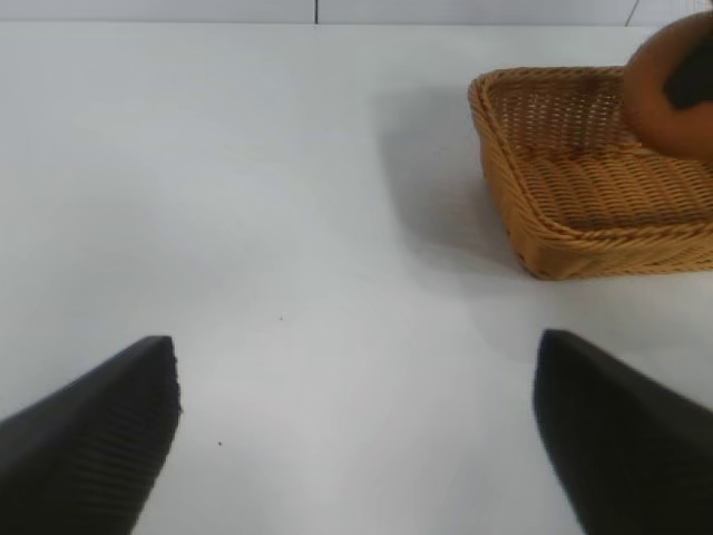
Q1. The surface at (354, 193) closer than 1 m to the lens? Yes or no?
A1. Yes.

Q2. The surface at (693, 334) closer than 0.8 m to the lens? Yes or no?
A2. Yes.

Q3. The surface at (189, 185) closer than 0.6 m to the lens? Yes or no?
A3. Yes.

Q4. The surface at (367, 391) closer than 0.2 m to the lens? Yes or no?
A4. No.

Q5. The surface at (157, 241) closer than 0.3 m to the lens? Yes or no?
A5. No.

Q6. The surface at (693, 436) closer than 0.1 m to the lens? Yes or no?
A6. Yes.

